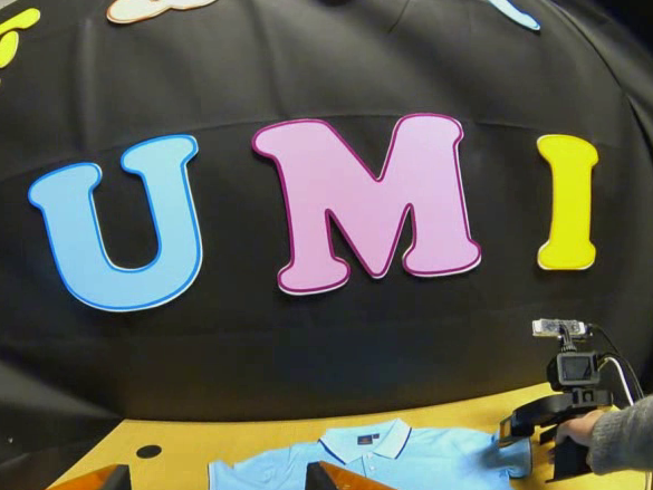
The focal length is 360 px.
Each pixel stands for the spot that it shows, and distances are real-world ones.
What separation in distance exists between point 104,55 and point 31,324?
2.048 ft

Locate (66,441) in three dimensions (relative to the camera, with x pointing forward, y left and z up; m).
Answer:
(0.526, 0.566, -0.499)

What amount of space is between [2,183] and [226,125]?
1.476ft

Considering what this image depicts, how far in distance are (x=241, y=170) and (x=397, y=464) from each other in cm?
59.9

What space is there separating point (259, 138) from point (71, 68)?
409 millimetres

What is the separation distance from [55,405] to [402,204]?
839 mm

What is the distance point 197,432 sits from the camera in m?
0.589

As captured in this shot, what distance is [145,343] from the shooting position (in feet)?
1.822

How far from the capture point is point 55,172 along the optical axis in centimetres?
49.0

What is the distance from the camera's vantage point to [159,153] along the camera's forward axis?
0.522 m

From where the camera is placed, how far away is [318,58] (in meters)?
0.551

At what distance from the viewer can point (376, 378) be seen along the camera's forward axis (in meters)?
0.632

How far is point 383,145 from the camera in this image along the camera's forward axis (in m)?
0.572

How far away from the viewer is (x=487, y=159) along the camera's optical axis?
56.8 cm

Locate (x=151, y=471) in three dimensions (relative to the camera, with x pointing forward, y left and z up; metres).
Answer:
(0.445, 0.282, -0.447)

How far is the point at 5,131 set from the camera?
460mm

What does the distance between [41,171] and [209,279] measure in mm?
393

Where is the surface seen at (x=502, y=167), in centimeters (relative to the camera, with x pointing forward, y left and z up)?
(56.5, -31.9, 16.3)
